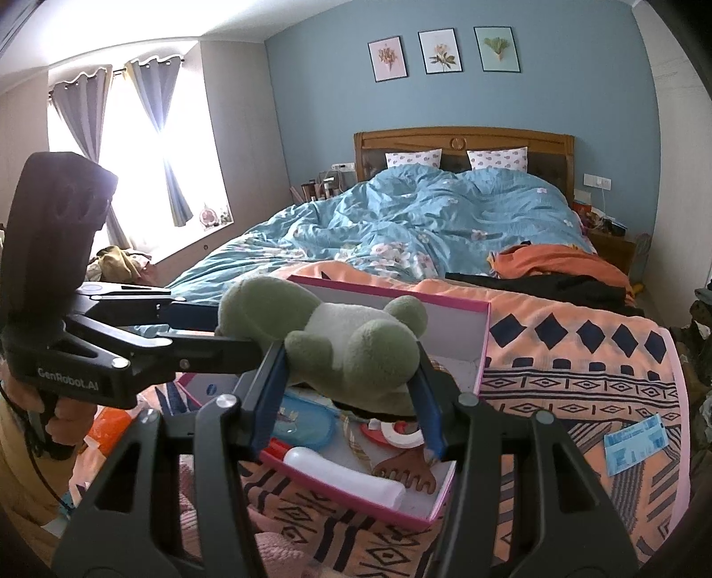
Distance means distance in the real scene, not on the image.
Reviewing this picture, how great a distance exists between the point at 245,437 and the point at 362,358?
5.0 centimetres

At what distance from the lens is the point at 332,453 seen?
26.2 cm

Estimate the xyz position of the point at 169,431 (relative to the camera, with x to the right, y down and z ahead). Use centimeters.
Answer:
(-5.4, 4.7, 6.2)

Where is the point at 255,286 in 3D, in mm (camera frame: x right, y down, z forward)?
(-48, 4, 141)

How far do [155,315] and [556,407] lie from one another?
42.9cm

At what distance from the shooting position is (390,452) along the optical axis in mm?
251

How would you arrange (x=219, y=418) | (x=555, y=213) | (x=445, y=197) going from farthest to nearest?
(x=445, y=197)
(x=555, y=213)
(x=219, y=418)

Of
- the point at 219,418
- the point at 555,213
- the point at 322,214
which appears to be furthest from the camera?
the point at 322,214

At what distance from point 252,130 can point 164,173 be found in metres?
1.002

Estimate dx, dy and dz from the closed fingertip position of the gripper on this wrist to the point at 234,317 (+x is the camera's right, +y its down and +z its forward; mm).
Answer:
(-59, -16, 6)

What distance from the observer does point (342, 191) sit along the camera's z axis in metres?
2.519

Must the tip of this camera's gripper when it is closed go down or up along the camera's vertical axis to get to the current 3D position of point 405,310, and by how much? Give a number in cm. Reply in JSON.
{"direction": "up", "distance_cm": 2.1}

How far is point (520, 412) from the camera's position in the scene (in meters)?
0.257

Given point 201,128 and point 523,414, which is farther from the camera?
point 201,128

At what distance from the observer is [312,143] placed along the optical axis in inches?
100.43

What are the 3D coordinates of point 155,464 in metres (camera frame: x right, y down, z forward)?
(-0.050, 0.049, 0.046)

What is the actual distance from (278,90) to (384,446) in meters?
3.199

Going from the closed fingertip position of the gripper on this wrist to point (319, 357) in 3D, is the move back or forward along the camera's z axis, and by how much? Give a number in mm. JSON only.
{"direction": "back", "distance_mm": 19}

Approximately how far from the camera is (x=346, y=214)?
1.453 m

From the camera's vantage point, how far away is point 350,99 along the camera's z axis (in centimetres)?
208.6

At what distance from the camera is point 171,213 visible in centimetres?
213.0

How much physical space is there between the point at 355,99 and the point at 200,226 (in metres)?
1.884

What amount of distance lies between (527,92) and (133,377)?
7.503ft

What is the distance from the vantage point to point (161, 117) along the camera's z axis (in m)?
1.766

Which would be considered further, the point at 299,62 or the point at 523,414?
the point at 299,62

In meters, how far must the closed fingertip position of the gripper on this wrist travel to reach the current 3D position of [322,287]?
0.284

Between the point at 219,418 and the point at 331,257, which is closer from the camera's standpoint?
the point at 219,418
